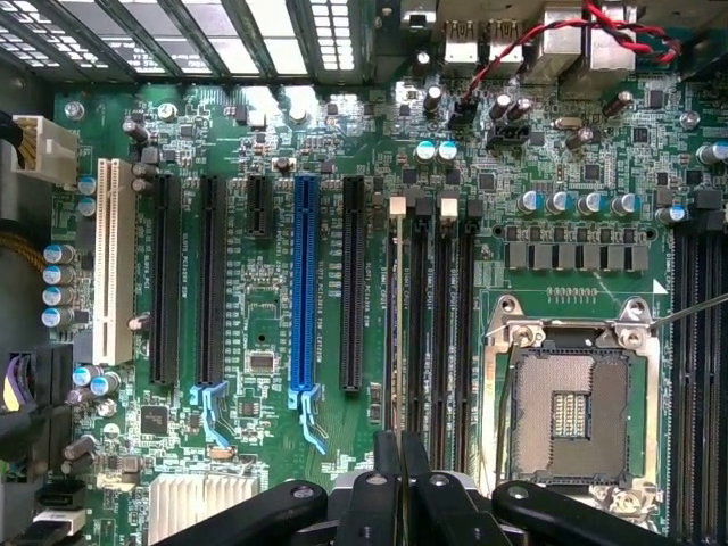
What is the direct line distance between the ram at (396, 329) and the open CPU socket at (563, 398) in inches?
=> Just about 3.1 in.
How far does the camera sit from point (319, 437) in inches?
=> Its depth is about 7.7 in.
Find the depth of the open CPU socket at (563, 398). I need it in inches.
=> Looks like 7.6 in.
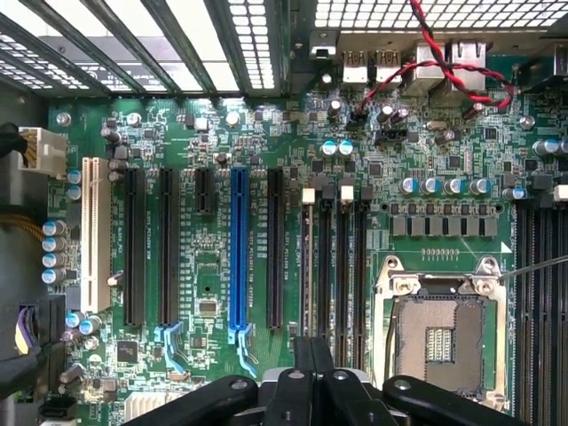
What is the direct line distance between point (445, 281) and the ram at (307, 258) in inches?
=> Just about 3.2 in.
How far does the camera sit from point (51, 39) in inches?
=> Its depth is about 5.7 in.
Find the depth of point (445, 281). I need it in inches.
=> Looks like 7.9 in.
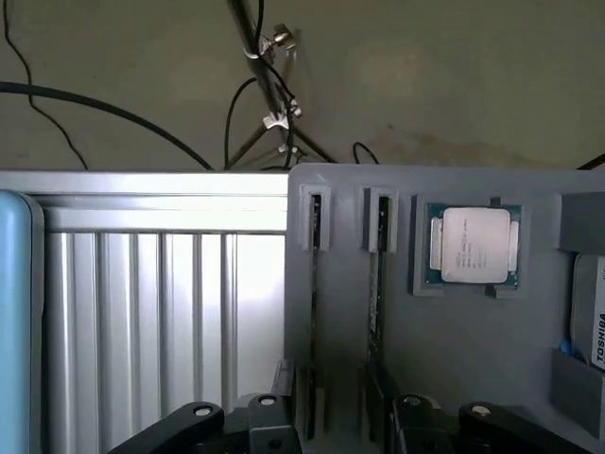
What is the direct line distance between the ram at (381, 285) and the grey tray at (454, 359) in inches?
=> Just about 2.8 in.
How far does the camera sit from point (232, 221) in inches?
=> Its depth is about 9.0 in.
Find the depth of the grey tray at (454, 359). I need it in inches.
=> Looks like 8.8 in.
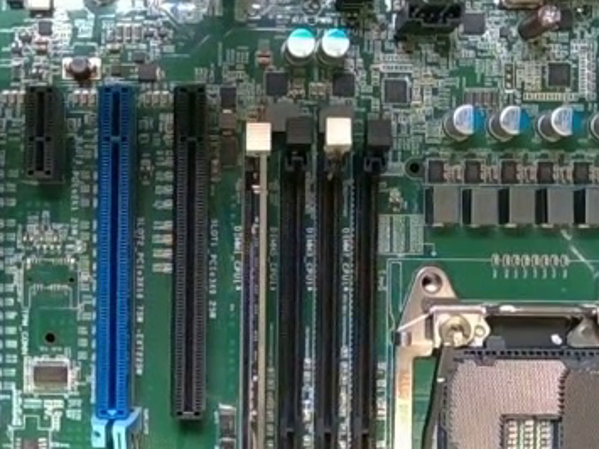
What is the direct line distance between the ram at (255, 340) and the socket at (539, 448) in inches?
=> Just about 3.3 in.
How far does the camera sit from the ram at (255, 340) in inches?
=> Its depth is about 7.3 in.
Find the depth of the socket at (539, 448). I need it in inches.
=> Looks like 7.6 in.
